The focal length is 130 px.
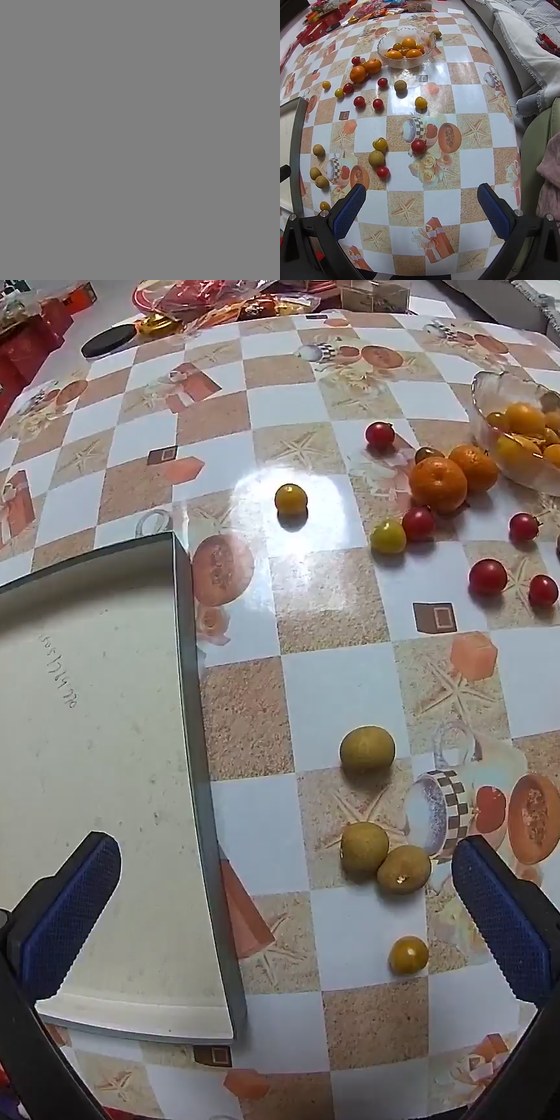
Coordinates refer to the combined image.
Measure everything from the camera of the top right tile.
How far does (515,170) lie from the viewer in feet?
0.645

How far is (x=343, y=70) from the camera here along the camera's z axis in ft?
0.882

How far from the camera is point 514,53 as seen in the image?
579 millimetres

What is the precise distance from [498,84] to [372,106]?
27.1 centimetres

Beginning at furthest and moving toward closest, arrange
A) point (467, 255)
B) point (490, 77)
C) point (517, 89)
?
1. point (517, 89)
2. point (490, 77)
3. point (467, 255)

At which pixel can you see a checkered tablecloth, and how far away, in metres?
(439, 206), 0.198 metres

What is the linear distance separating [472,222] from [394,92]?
282 millimetres

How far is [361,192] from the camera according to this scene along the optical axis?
0.316 ft

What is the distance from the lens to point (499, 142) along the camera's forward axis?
21.1 cm

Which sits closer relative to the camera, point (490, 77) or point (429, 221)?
point (429, 221)

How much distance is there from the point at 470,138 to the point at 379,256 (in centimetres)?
28.8

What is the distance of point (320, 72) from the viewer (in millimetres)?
275

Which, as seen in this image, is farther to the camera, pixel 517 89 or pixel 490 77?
pixel 517 89

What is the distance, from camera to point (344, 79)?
0.260 meters

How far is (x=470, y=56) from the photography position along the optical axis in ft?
0.837

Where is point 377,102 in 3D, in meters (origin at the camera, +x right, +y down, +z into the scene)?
(-0.076, -0.069, 0.225)

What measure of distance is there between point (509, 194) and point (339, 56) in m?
0.545

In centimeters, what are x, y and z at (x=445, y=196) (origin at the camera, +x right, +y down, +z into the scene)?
(4.2, 9.2, 20.2)
